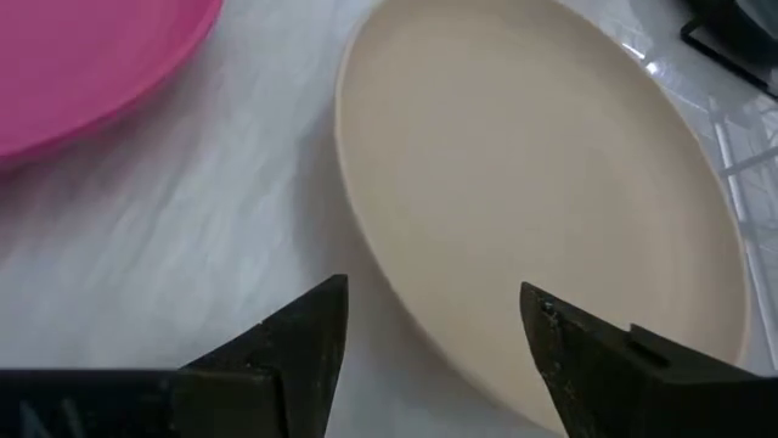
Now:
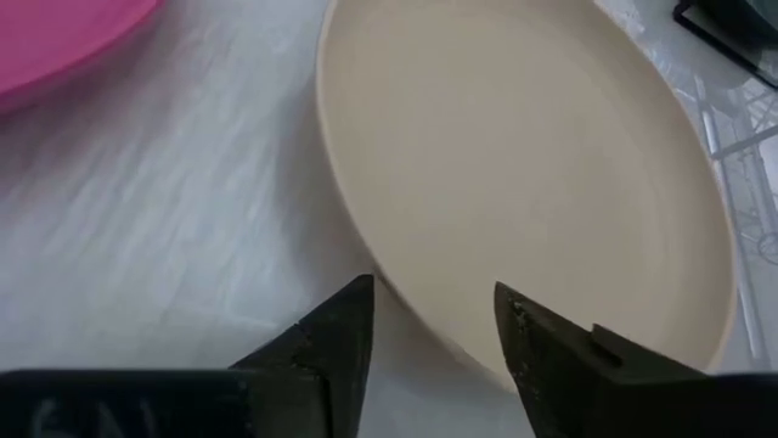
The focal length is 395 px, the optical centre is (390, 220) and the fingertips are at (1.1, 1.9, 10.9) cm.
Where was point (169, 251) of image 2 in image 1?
[195, 270]
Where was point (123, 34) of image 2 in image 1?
[162, 77]
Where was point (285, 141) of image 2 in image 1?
[305, 171]
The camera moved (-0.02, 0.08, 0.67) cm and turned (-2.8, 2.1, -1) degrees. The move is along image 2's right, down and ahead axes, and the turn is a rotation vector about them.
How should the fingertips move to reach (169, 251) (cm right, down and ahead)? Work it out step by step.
Match in image 1: (195, 270)
Lens distortion: small
With the camera's turn undone = (195, 270) rotated by (2.8, -2.1, 1) degrees = (177, 248)
Parallax in x = 177 - 169 = 8 px, too small to triangulate
Depth ~ 11.1 cm
Right of the camera = (x - centre x) * depth / focal length = (169 - 390) * 11.1 / 395 = -6.2 cm
Down from the camera = (y - centre y) * depth / focal length = (251 - 220) * 11.1 / 395 = 0.9 cm
From the fingertips = (right, down, depth) - fingertips = (-6.2, 0.9, 11.1) - (1.1, 1.9, 10.9) = (-7.3, -1.0, 0.2) cm
Between the fingers? no
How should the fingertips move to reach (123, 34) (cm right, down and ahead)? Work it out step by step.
Match in image 1: (162, 77)
Lens distortion: small
With the camera's turn undone = (162, 77) rotated by (2.8, -2.1, 1) degrees = (140, 47)
Parallax in x = 140 - 123 = 17 px
Pixels from centre = 140 - 390 = -250 px
Depth = (focal length * move right - pixels from centre * move ahead) / parallax = (395 * (-0.02) - (-250) * 0.67) / 17 = (-7.9 - (-167.5)) / 17 = 159.6 / 17 = 9.4 cm
Right of the camera ~ -6.5 cm
Down from the camera ~ -4.5 cm
From the fingertips = (right, down, depth) - fingertips = (-6.5, -4.5, 9.4) - (1.1, 1.9, 10.9) = (-7.6, -6.4, -1.5) cm
Between the fingers? no
